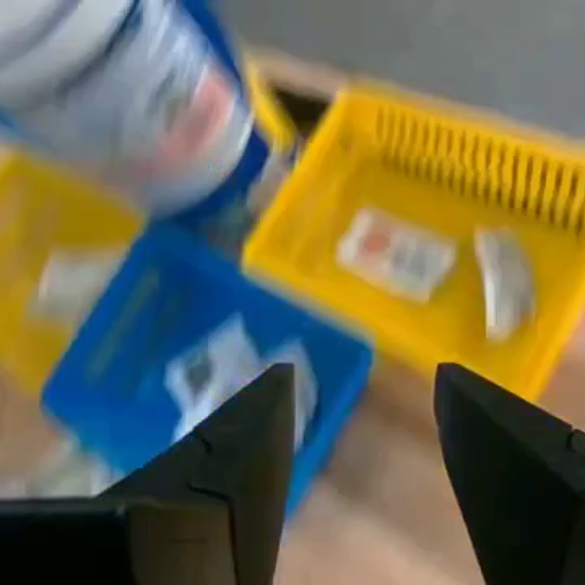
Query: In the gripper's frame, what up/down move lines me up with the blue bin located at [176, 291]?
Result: The up/down offset of the blue bin located at [176, 291] from the tool axis, in the gripper's own frame, is 5.7 centimeters down.
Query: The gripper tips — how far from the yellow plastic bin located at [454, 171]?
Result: The yellow plastic bin located at [454, 171] is 20.5 centimeters away.
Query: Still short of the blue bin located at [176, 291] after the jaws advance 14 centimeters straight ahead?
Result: Yep.
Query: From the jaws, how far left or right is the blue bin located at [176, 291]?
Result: Roughly 10.0 centimeters left.
